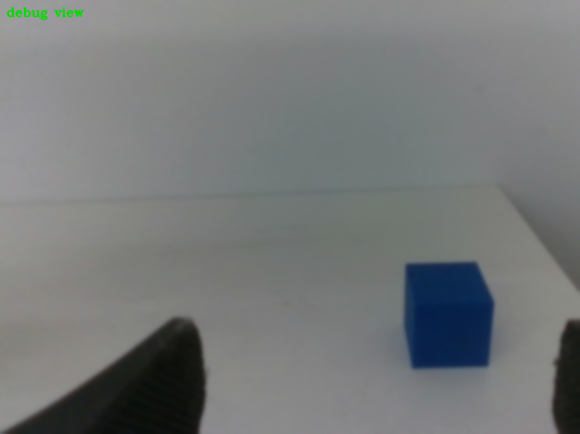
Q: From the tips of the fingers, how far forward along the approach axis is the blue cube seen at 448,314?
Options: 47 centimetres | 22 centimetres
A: 22 centimetres
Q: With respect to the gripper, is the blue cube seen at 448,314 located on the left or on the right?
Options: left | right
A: right
